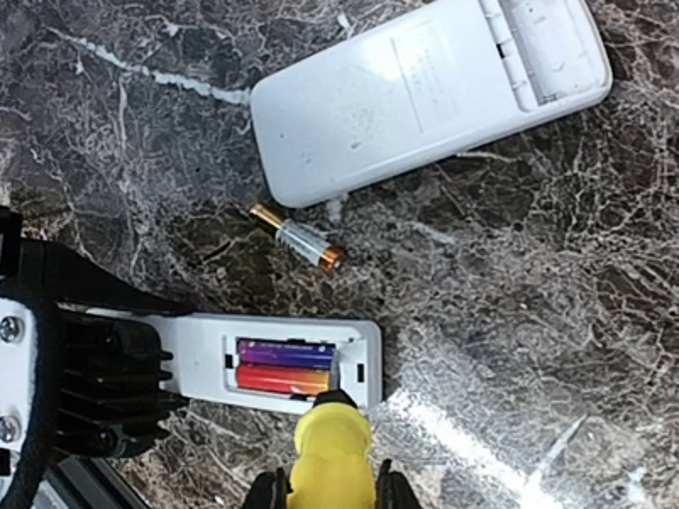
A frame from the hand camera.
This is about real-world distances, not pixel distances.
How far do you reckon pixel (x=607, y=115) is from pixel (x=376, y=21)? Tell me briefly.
Estimated: 9.7 centimetres.
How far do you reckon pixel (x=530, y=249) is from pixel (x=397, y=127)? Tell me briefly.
Estimated: 6.4 centimetres.
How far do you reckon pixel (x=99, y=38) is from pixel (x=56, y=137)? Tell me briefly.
Estimated: 6.3 centimetres.
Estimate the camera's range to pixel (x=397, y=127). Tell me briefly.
The camera is 19.7 centimetres from pixel (x=397, y=127).
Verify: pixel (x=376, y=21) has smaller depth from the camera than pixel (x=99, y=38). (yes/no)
yes
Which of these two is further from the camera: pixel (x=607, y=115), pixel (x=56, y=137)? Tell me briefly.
Pixel (x=56, y=137) is farther.
